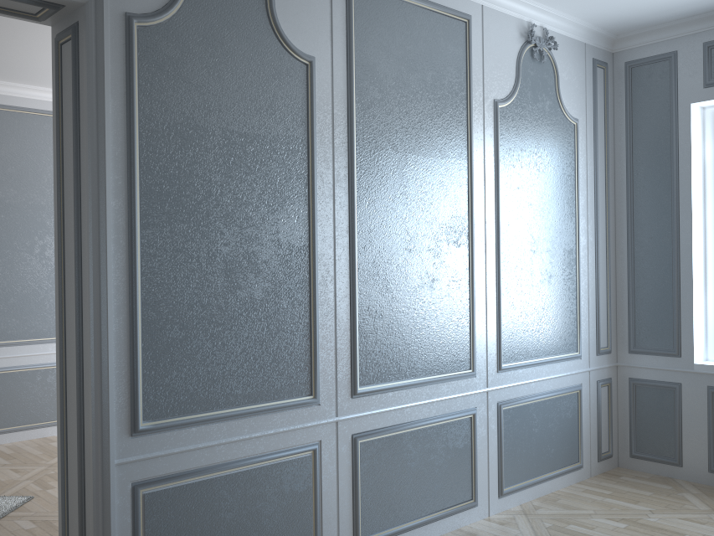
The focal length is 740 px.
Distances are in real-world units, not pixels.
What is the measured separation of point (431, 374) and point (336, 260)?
81cm

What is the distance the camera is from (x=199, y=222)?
2.73 meters

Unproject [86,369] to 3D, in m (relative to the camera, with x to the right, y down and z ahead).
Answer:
(-0.90, 0.34, 2.49)

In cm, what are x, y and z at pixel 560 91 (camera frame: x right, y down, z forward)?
(119, -103, 430)

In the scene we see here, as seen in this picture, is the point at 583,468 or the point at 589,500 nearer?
the point at 589,500

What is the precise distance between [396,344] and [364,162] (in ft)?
2.75

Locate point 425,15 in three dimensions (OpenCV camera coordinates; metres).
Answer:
(0.33, -1.21, 3.55)

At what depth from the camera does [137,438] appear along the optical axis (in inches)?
101

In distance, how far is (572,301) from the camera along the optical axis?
4.39m

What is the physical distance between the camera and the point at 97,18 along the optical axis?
2.49 meters

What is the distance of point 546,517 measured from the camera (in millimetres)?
3811

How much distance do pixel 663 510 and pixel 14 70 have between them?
509 centimetres

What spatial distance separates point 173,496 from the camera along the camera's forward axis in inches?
104

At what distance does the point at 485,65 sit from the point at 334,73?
1053mm

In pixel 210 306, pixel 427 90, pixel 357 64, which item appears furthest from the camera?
pixel 427 90

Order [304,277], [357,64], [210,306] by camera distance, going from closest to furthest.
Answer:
1. [210,306]
2. [304,277]
3. [357,64]

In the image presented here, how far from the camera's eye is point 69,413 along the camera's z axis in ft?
8.55

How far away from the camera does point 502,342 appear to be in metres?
3.94

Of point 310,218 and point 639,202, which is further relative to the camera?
point 639,202

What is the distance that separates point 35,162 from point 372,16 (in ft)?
12.0

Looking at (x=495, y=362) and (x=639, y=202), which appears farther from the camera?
(x=639, y=202)

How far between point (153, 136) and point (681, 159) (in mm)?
3218

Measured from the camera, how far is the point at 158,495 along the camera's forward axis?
8.56 ft
